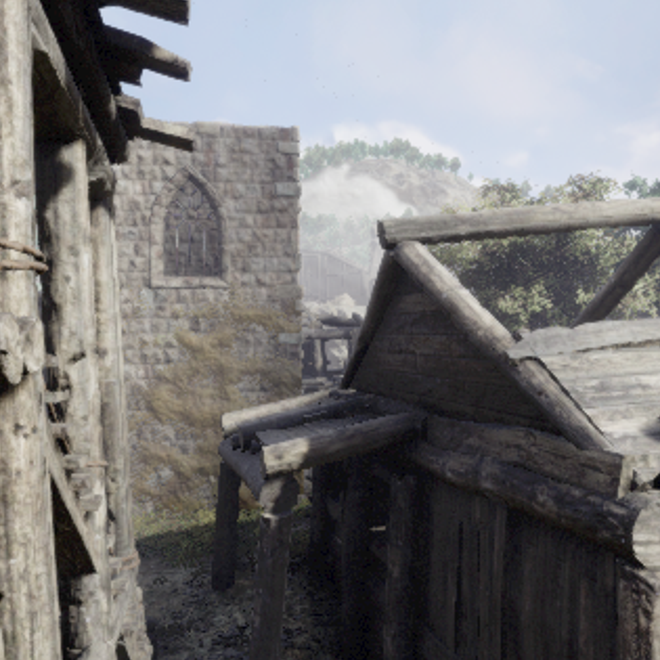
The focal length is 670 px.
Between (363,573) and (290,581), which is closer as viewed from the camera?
(363,573)

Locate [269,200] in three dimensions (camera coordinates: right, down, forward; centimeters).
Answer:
(-162, -364, 1918)

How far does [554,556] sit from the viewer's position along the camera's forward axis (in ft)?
20.9

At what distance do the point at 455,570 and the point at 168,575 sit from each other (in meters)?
8.11

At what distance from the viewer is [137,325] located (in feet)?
61.5

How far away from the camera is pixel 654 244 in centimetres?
1104

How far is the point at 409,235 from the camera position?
9705mm

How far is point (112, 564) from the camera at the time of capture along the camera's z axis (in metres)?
6.99

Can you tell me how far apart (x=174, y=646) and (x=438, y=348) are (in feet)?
25.0

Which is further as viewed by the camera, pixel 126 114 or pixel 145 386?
pixel 145 386

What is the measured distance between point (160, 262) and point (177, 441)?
490cm

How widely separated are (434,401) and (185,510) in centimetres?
1143

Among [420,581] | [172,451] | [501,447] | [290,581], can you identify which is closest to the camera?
[501,447]

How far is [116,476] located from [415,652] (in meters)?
4.86

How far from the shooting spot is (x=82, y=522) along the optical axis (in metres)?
5.89

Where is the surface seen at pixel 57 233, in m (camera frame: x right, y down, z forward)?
(-2.43, -0.87, 6.35)

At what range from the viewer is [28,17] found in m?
4.38

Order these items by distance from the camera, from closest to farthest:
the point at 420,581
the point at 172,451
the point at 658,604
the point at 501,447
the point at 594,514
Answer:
the point at 658,604 < the point at 594,514 < the point at 501,447 < the point at 420,581 < the point at 172,451

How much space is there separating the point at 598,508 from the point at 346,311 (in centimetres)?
5052

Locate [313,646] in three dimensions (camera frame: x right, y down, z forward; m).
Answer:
(-0.25, 5.63, 11.89)

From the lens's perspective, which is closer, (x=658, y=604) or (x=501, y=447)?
(x=658, y=604)

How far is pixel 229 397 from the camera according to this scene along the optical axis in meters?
18.9

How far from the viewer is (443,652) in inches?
336
